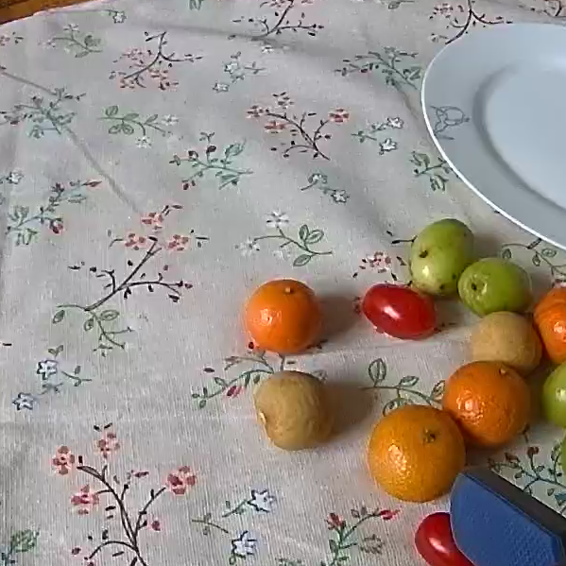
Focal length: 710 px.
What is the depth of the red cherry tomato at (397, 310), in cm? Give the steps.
True size ≈ 3.1 cm
Opposite edges: (363, 297), (435, 325)
Size in the image = √((435 − 363)² + (325 − 297)²) = 77 px
Distance from the camera = focal length × true size ÷ size in the image = 710 × 3.1 ÷ 77 = 28.6 cm
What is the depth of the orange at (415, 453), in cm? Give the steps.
True size ≈ 3.3 cm
Opposite edges: (415, 405), (415, 502)
Size in the image = 502 − 405 = 97 px
Distance from the camera = focal length × true size ÷ size in the image = 710 × 3.3 ÷ 97 = 24.2 cm
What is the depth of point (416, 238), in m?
0.291
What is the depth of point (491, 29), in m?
0.391
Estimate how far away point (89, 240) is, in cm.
32.6
